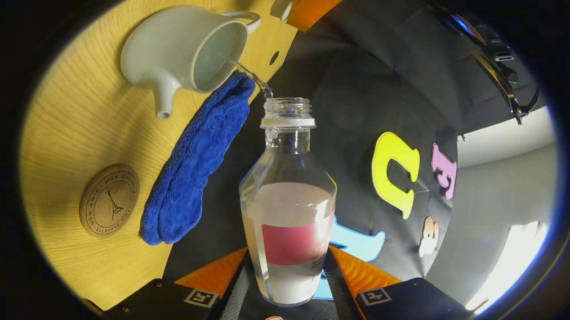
Question: At what distance from the camera does the teapot at (184, 48) appear?
Answer: 6.6 centimeters

Question: ok so the point at (281, 285) and the point at (427, 247), which one is further away from the camera in this shot
Answer: The point at (427, 247)

Question: Which of the point at (331, 59) or the point at (152, 203) is the shorter distance from the camera?
Answer: The point at (152, 203)

Question: Find the distance between the point at (267, 77) and the teapot at (184, 48).
Answer: 46.9 centimeters

Question: Estimate the distance between the camera and the point at (267, 77).
Answer: 48.5 centimeters

Question: If I'm looking through this camera, how far away is the point at (344, 104)?
Answer: 54.4 centimeters

